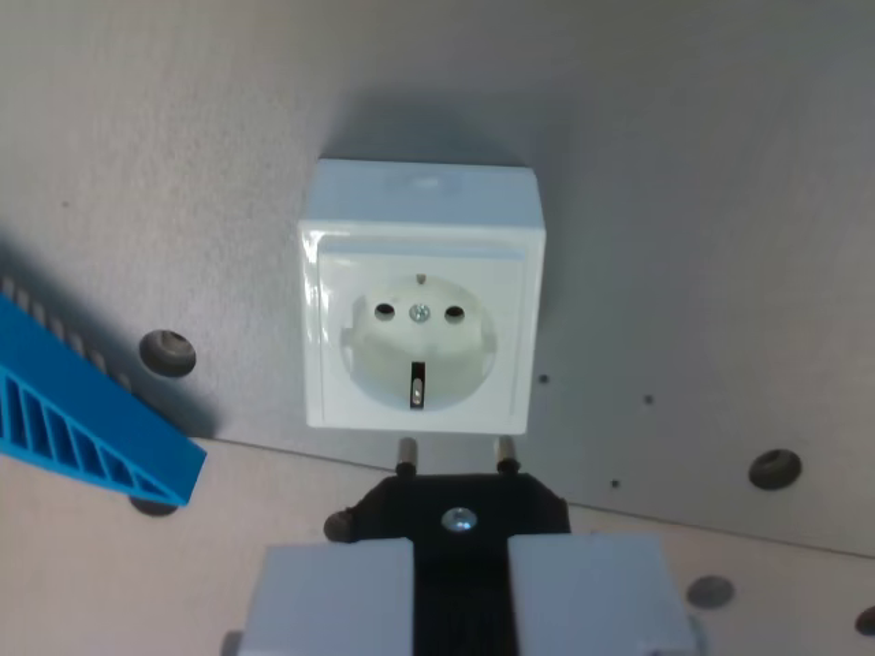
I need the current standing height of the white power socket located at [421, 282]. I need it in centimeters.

5.0

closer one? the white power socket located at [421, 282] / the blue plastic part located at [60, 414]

white power socket

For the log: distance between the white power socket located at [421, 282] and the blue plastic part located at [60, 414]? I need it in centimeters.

11.7

